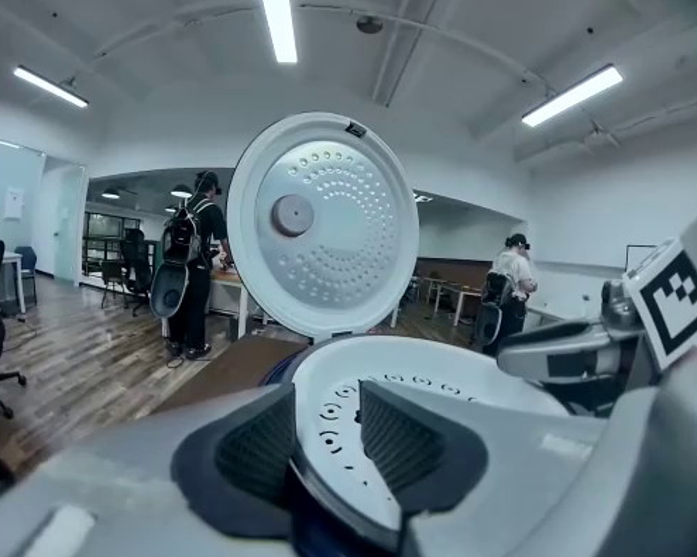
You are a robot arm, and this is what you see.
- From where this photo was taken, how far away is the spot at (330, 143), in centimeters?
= 22.6
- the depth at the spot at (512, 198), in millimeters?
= 2972
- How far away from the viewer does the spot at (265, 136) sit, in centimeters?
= 16.9
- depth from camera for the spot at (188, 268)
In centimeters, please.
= 143.9
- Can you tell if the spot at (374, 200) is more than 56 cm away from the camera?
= No.
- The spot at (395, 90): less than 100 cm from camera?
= No.
